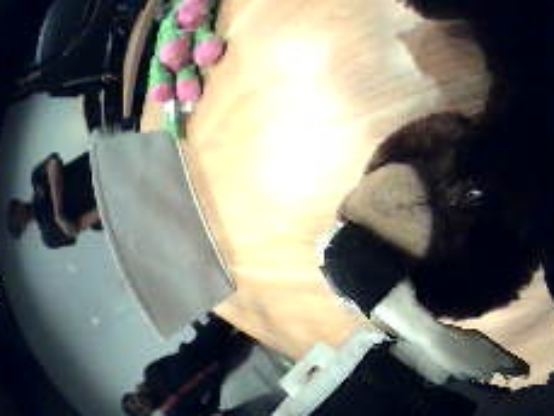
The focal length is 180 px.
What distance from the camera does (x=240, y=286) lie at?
1.035 feet

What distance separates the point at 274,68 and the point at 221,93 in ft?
0.279

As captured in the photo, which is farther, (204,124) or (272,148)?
(204,124)

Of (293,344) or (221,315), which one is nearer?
(293,344)

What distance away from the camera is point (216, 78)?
0.184 meters

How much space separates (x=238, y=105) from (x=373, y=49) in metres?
0.135

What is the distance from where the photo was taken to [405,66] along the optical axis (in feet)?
0.219

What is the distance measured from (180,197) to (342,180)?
0.906 feet

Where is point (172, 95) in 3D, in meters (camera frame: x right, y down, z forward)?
(-0.145, -0.147, 0.205)

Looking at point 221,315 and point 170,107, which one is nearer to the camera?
point 170,107

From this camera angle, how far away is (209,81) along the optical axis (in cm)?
19.5

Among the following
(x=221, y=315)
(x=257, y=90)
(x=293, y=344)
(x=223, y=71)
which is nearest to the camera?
(x=257, y=90)

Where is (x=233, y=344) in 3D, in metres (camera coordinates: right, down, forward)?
(-0.345, 0.962, 1.113)

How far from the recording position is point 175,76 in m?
0.195

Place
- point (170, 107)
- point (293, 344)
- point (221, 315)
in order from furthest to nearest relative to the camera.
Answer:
point (221, 315) → point (293, 344) → point (170, 107)

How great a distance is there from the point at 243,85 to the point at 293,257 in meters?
0.178

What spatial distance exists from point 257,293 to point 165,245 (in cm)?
16.3

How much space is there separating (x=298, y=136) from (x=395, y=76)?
79 millimetres

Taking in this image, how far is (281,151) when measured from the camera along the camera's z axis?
0.490ft

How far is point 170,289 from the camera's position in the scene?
0.255 metres

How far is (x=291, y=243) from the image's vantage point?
0.177 metres

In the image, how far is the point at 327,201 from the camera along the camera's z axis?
133 mm

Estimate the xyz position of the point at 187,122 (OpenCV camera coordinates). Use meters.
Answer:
(-0.148, -0.135, 0.267)
